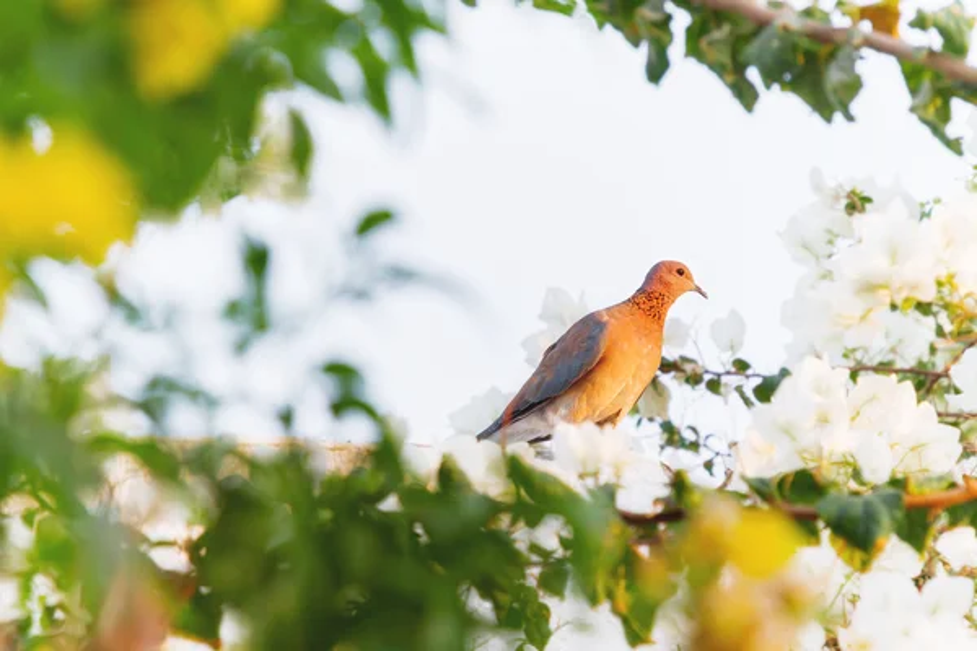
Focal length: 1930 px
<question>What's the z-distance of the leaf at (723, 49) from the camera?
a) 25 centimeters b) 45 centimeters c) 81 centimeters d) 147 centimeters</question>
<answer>d</answer>
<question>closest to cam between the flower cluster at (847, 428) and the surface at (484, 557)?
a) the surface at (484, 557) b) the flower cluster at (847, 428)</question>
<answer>a</answer>
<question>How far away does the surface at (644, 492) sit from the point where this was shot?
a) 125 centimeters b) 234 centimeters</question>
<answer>a</answer>
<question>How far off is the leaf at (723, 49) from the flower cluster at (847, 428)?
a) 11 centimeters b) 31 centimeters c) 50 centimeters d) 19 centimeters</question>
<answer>b</answer>
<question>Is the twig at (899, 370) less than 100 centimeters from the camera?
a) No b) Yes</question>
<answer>a</answer>
